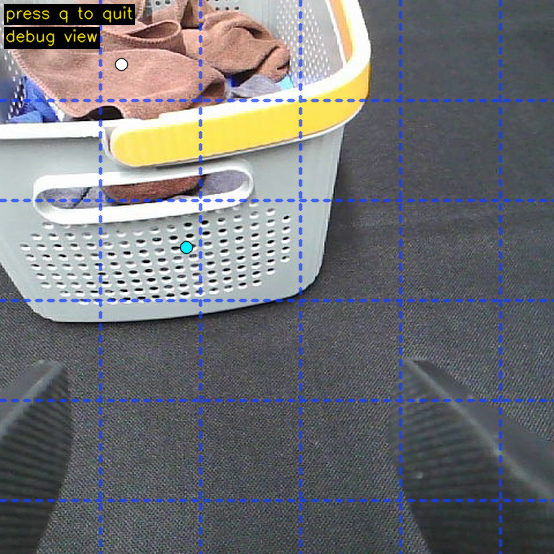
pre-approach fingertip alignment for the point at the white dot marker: left: 8 cm and up: 5 cm
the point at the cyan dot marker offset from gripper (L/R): left: 2 cm
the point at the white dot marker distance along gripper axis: 37 cm
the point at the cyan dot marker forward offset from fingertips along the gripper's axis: 24 cm
